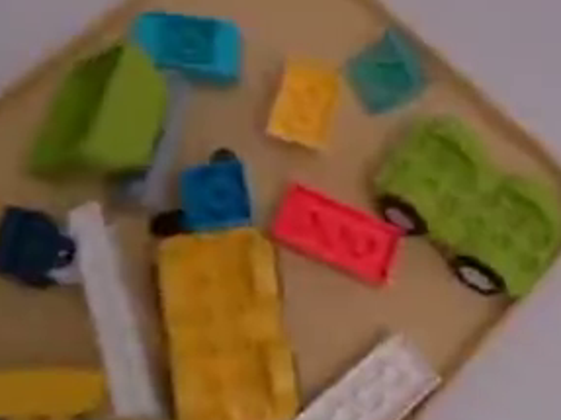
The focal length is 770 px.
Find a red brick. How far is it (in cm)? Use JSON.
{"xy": [335, 233], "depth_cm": 39.4}
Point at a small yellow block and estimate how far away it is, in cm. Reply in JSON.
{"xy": [303, 106], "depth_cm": 40.5}
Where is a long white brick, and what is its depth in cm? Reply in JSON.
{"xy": [345, 419], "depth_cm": 36.2}
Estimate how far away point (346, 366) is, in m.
0.38
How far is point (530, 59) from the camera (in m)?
0.46
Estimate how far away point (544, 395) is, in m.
0.39
